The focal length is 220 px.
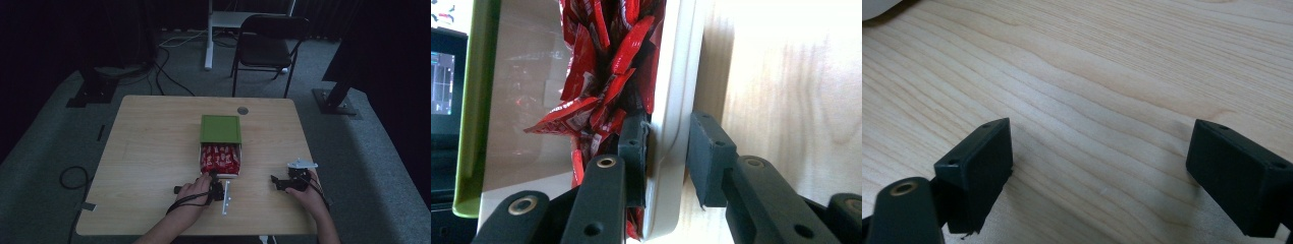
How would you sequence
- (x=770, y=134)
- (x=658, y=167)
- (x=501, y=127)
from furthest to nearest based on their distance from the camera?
(x=501, y=127) > (x=770, y=134) > (x=658, y=167)

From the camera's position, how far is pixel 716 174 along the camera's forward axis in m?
0.075

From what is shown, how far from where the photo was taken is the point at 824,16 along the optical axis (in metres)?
0.098

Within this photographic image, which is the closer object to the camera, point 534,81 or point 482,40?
point 482,40

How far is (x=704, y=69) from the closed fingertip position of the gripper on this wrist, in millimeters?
66

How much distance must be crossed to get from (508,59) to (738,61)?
14.3cm

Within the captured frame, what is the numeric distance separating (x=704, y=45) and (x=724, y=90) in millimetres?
38

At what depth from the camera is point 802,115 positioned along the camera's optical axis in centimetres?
10.2

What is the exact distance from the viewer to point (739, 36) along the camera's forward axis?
13.2cm

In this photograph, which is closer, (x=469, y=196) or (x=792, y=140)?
(x=792, y=140)

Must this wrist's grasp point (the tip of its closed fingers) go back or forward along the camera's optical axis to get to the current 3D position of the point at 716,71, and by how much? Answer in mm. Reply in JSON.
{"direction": "forward", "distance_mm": 31}

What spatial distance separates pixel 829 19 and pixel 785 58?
22 mm

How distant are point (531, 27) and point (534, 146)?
0.080 meters

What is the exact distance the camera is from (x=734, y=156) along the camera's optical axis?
0.073 meters

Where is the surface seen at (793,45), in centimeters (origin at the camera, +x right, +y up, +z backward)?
(7.2, 3.8, -10.8)

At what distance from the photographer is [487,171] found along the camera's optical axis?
135 millimetres

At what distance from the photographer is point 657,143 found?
0.297 feet

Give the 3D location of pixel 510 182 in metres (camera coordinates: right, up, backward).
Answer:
(-0.088, -0.039, -0.142)

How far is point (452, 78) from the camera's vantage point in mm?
1227

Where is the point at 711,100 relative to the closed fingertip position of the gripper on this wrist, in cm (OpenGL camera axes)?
(3.3, 2.1, -3.3)

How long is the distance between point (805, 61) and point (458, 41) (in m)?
1.633

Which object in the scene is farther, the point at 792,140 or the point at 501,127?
the point at 501,127

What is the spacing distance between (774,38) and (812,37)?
17 millimetres

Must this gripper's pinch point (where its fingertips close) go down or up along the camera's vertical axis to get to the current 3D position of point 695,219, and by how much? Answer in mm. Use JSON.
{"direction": "down", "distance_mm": 58}

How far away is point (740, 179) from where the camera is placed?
0.066m

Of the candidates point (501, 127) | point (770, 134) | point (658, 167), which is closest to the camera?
point (658, 167)

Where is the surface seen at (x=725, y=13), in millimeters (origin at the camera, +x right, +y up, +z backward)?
(51, 70, -141)
